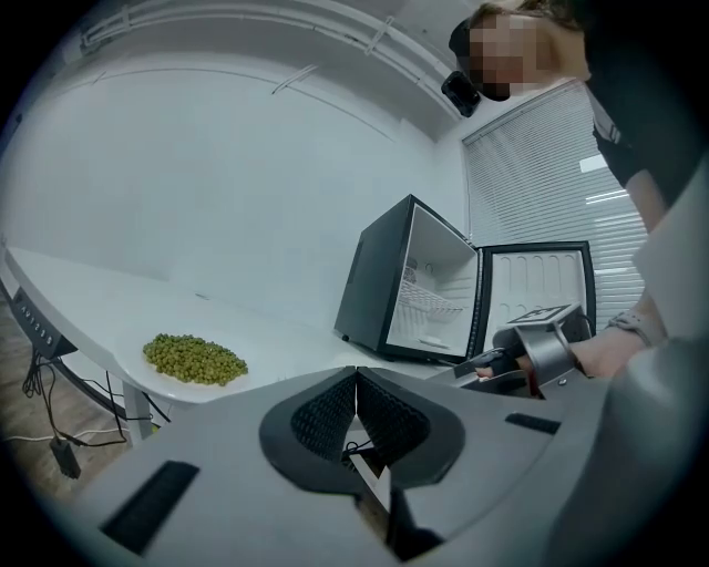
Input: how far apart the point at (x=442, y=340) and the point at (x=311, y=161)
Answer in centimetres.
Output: 108.1 cm
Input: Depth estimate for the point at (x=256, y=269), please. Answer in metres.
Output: 0.619 m
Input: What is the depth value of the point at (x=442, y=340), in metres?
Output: 0.623 m
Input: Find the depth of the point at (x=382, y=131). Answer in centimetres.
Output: 102.8 cm
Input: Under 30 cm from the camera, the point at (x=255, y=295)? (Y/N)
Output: N
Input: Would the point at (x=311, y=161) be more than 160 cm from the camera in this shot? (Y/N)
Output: N
